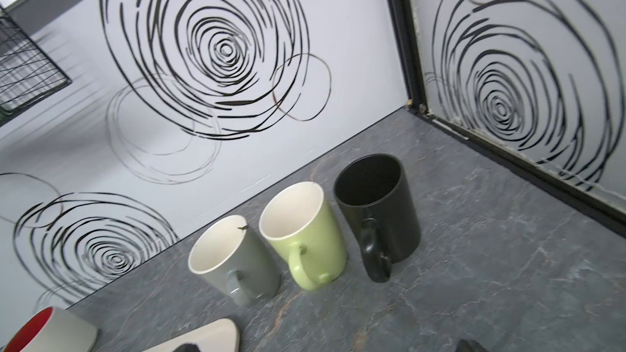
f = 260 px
Q: Compared with 5 inches, is the black mug at (387,244) wider? Yes or no?
A: No.
Q: Compared with the white mug at (54,340), which side is the black mug at (387,244) on in the image, left or right?
A: Right.
Q: Vertical direction only, in the image: which way is the black mug at (387,244) from the white mug at (54,340), up or down?
A: Up.
